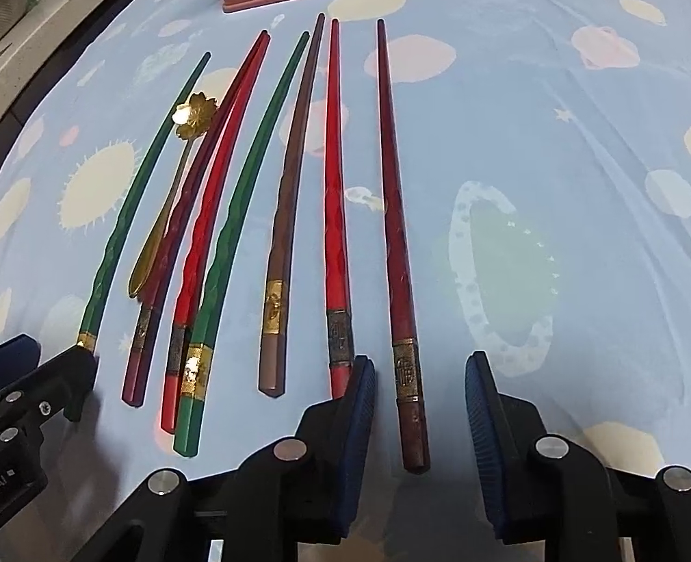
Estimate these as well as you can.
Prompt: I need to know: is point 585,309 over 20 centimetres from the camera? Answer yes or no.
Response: No.

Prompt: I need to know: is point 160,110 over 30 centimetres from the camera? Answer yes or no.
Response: No.

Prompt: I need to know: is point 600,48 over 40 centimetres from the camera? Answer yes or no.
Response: No.

